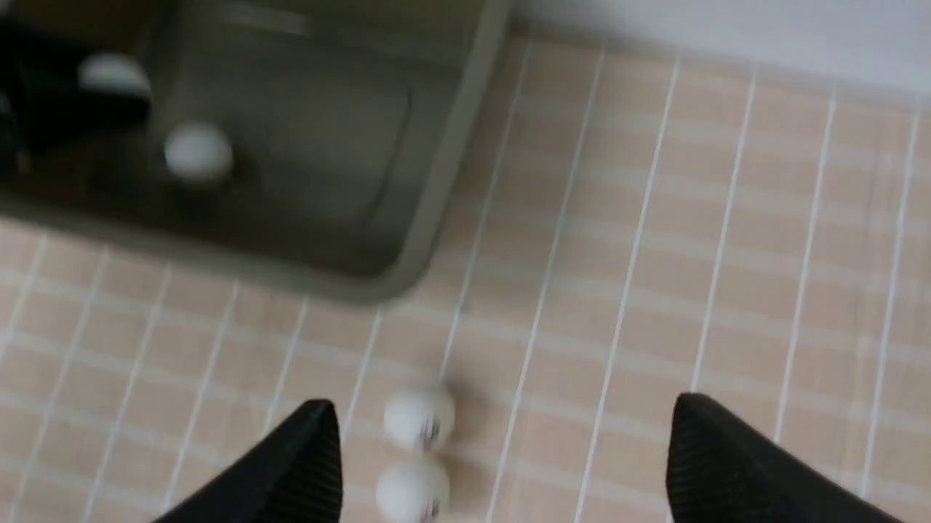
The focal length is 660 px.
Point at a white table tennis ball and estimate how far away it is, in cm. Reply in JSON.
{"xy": [412, 491], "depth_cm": 37.4}
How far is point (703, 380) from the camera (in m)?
0.393
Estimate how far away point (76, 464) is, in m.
0.430
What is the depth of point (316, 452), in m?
0.103
